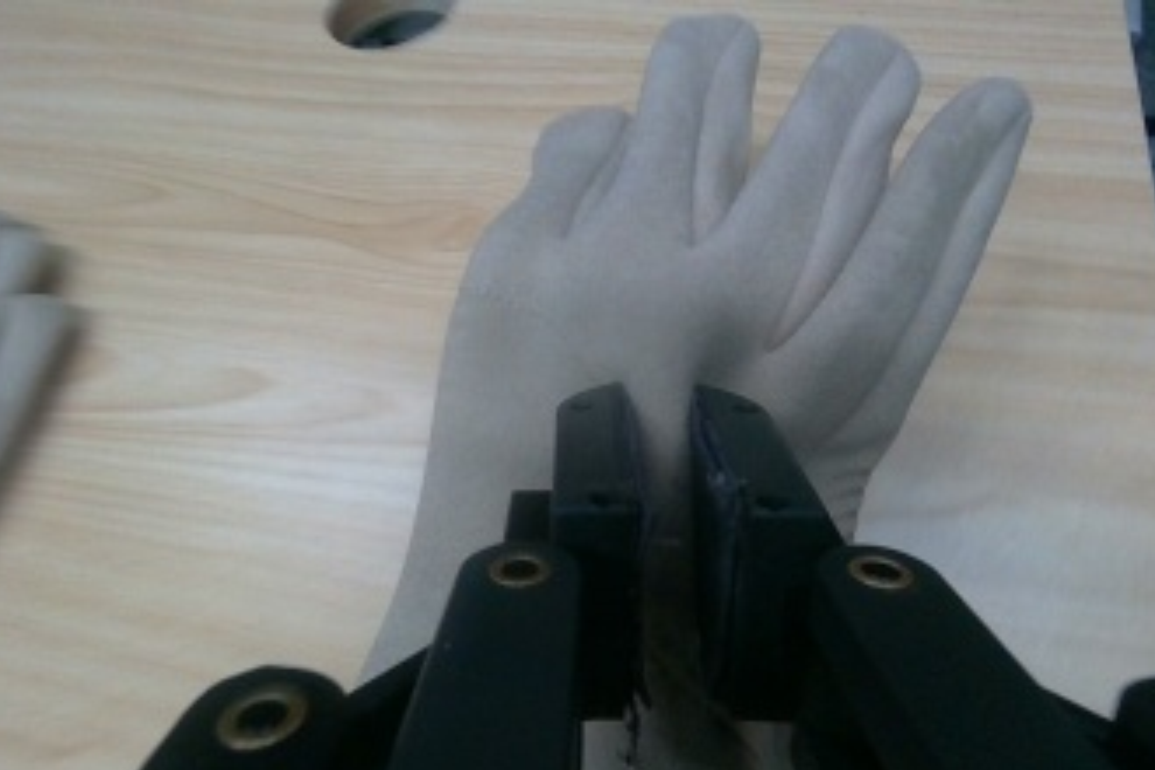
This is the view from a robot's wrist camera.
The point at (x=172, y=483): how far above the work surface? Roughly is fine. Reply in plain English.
It's 0cm up.
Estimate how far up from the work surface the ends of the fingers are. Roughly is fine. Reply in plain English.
The drop is 6cm.
